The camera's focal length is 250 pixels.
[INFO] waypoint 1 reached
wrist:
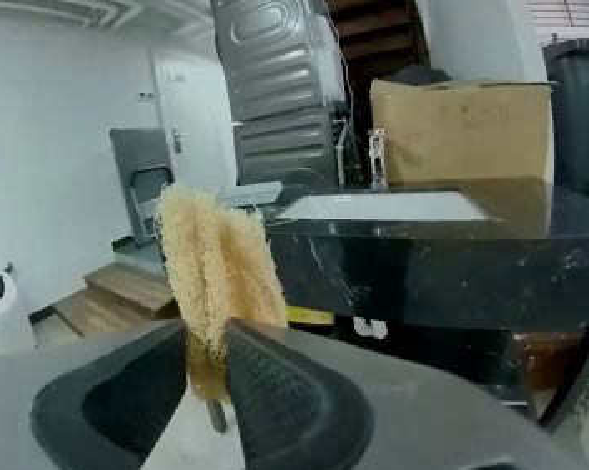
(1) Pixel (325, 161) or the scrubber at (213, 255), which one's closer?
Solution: The scrubber at (213, 255).
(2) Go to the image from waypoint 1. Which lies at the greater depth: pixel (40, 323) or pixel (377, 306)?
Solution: Pixel (40, 323).
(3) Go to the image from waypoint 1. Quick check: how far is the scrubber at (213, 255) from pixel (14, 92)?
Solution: 2.278 m.
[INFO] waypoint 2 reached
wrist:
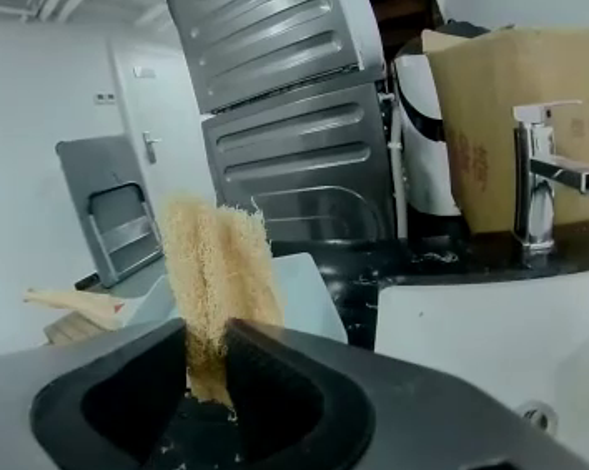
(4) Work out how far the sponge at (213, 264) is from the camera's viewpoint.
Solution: 0.102 m.
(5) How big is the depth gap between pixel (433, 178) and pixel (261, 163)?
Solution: 0.470 m.
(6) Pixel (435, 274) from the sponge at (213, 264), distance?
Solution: 0.300 m.
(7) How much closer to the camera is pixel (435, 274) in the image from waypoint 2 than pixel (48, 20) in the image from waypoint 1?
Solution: 0.615 m.
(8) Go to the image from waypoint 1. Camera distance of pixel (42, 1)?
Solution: 0.755 m.
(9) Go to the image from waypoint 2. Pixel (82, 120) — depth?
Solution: 1.334 m.
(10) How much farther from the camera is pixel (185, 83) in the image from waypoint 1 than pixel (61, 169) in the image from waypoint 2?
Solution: 1.339 m.
